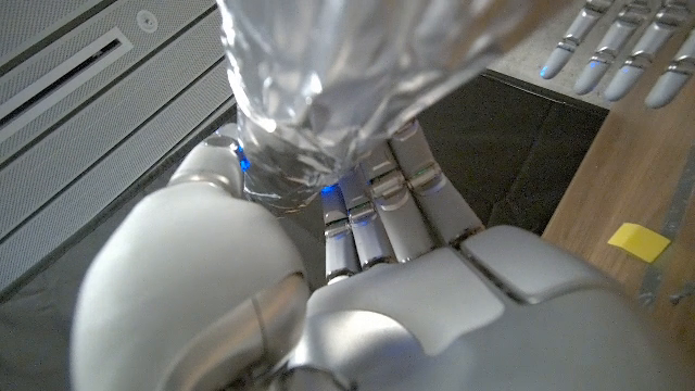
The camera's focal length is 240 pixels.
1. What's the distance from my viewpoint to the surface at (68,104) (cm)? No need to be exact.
Roughly 112 cm
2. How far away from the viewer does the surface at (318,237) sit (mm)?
Roughly 553 mm
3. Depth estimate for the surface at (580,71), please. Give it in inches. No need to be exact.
Roughly 25 in
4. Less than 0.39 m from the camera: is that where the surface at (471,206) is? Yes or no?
No
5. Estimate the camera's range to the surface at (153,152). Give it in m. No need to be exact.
Roughly 1.21 m
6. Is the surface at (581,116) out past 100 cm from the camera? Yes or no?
No
